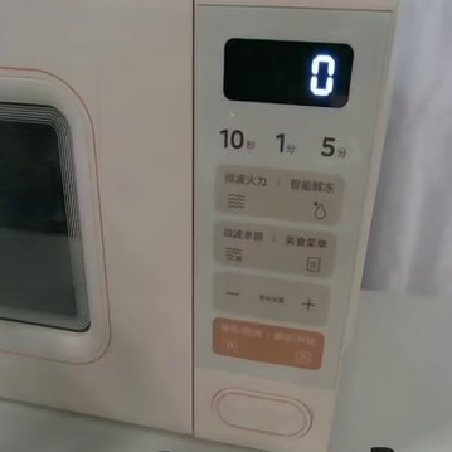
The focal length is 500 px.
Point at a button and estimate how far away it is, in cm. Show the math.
Pixel: (262, 413)
Edges: (214, 403), (310, 421)
Span in pixels = √((310 - 214)² + (421 - 403)²) = 98 px
True span ≈ 5.6 cm
Distance = focal length · true span / span in pixels = 500 · 5.6 / 98 = 28.6 cm
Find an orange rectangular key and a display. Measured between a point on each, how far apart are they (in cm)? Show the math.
Orange rectangular key: at (268, 344), depth ≈ 26.0 cm
Display: at (288, 76), depth ≈ 20.2 cm
Offset in the image plane ≈ 11.5 cm
Depth offset = 26.0 - 20.2 = 5.8 cm
Distance = √(offset in the image plane² + depth offset²) = √(11.5² + 5.8²) = 12.9 cm
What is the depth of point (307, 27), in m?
0.193
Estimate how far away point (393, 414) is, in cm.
35.1
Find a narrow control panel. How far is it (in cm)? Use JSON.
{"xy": [280, 236], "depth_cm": 23.3}
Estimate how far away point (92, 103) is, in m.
0.226
